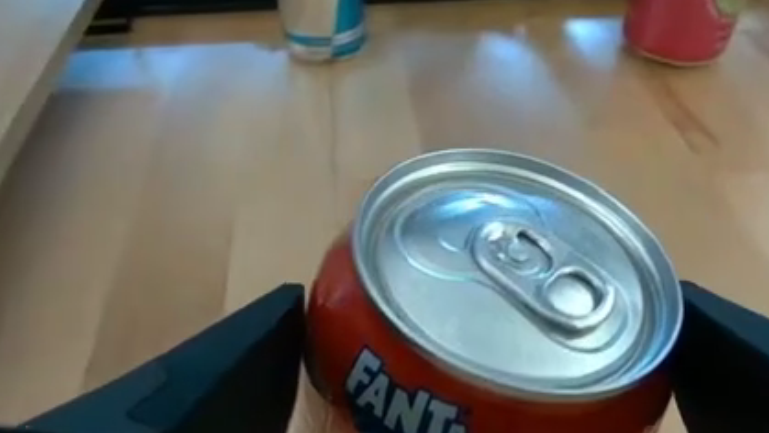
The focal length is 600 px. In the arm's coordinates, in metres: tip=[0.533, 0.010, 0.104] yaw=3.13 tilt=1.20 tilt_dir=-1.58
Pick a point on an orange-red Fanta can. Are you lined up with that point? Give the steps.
Orange-red Fanta can: pixel (490, 325)
Going straight down, the gripper lands at: (467, 308)
Gap right in the picture ≈ 0.001 m
Gap up in the picture ≈ -0.019 m
Picture right, in the arm's axes = (cos(yaw), sin(yaw)) = (cos(3.13), sin(3.13)) = (-1.000, 0.012)
Picture up, in the arm's axes = (-sin(yaw), cos(yaw)) = (-0.012, -1.000)
Move = gap right × picture right + gap up × picture up = 0.001 × (-1.000, 0.012) + (-0.019) × (-0.012, -1.000) = (-0.001, 0.019) m
Target = tip + move = (0.533, 0.010) + (-0.001, 0.019) = (0.532, 0.029) m
Distance to move = √((-0.001)² + 0.019²) = 0.019 m
Lined up (within 0.02 m)? 0.019 < 0.02, so yes
